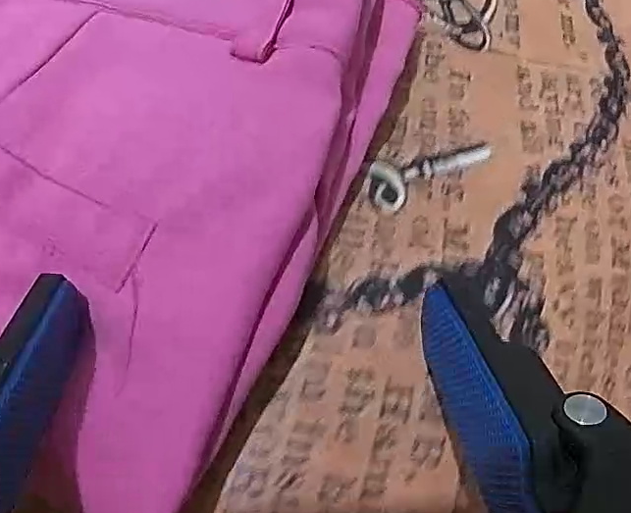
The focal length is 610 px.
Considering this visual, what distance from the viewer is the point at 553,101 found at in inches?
6.80

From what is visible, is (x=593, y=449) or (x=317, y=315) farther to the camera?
(x=317, y=315)

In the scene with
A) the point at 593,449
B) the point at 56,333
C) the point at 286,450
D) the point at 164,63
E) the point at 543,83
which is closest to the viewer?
the point at 593,449

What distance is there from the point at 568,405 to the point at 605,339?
0.227 feet

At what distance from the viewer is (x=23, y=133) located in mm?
134

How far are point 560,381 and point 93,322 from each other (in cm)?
10.5

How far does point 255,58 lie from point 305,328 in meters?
0.066

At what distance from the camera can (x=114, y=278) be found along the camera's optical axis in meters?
0.120

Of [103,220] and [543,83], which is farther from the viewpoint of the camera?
[543,83]

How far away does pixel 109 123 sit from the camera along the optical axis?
0.135 metres

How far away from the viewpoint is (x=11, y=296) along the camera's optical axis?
0.388 feet

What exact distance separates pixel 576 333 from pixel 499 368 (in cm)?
5.9

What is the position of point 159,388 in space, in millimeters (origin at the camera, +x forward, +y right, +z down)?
(112, -29, 26)

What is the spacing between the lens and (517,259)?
14.6 centimetres

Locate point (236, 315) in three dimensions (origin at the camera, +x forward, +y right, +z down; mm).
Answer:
(118, -15, 12)

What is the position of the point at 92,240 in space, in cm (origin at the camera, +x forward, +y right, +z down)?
(12.3, -4.7, -0.2)

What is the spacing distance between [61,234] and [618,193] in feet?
0.481

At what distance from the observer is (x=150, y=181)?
129 mm

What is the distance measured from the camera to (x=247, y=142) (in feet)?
0.436

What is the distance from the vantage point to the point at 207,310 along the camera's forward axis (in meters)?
0.118

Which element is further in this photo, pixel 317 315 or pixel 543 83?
pixel 543 83

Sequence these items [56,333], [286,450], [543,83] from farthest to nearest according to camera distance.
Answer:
[543,83]
[286,450]
[56,333]

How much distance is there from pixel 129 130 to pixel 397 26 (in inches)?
3.24
